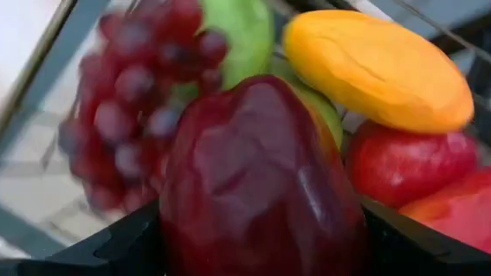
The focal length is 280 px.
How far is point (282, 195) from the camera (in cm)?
7.0
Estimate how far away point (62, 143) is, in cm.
15.3
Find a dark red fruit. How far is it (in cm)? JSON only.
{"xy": [256, 190], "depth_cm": 7.1}
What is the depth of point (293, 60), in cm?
17.2
